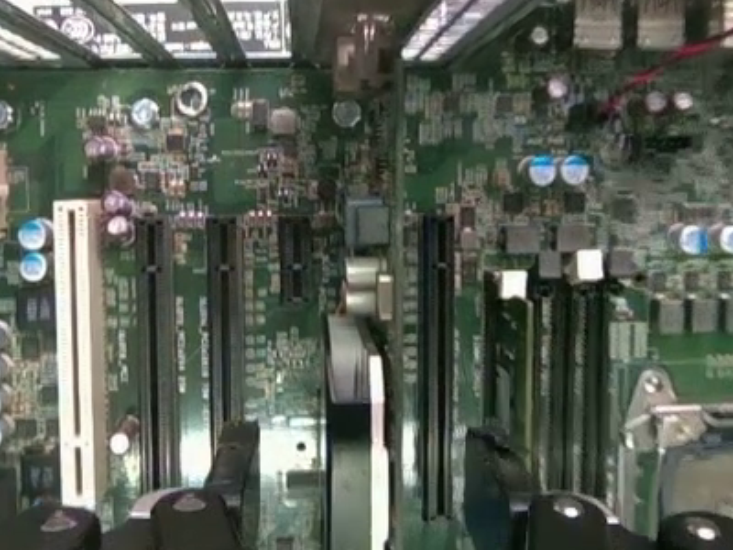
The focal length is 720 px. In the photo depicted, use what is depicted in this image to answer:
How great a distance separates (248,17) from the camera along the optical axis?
0.491 ft

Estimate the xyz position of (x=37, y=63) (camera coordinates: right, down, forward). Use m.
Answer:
(-0.092, -0.059, 0.193)

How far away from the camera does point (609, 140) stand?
215 mm

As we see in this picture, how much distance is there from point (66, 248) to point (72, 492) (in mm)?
68

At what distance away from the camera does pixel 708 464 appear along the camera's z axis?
0.753ft

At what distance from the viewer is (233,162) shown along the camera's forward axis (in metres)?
0.207

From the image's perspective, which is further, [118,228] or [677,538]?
[118,228]

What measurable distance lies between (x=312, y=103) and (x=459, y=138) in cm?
4.4

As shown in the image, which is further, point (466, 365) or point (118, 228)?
point (466, 365)

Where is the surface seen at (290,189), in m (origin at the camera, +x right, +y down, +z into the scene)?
(-0.022, -0.025, 0.209)

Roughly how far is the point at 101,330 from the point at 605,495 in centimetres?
15.9

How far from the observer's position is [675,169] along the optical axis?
21.9 centimetres

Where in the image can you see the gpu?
(352, 486)

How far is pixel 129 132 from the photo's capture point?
0.668 feet

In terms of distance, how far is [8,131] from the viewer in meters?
0.200

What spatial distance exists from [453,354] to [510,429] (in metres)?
0.029

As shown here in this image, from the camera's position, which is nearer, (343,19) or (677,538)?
(677,538)

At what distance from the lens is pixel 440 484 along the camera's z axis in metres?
0.221
